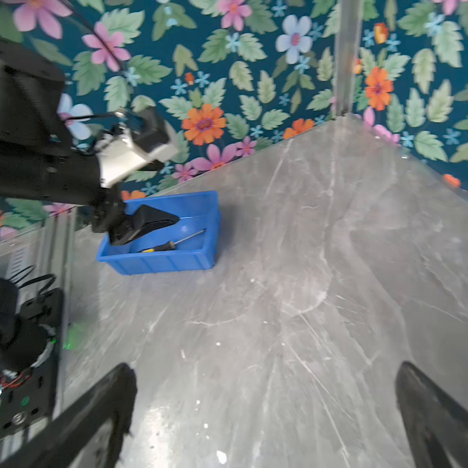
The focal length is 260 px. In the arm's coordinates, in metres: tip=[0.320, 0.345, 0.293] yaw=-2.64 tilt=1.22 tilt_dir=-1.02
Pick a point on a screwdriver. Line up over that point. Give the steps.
Screwdriver: at (167, 246)
Spot straight below the gripper: (290, 451)
Offset right in the picture ≈ -0.199 m
Offset up in the picture ≈ 0.277 m
Picture right, in the arm's axes = (cos(yaw), sin(yaw)) = (cos(-2.64), sin(-2.64)) = (-0.877, -0.481)
Picture up, in the arm's axes = (-sin(yaw), cos(yaw)) = (0.481, -0.877)
Move = offset right × picture right + offset up × picture up = -0.199 × (-0.877, -0.481) + 0.277 × (0.481, -0.877) = (0.308, -0.147) m
Target = tip + move = (0.320, 0.345) + (0.308, -0.147) = (0.628, 0.198) m
Length of the move = √(0.308² + (-0.147)²) = 0.341 m
Already lined up (within 0.02 m)? 0.341 ≥ 0.02, so no
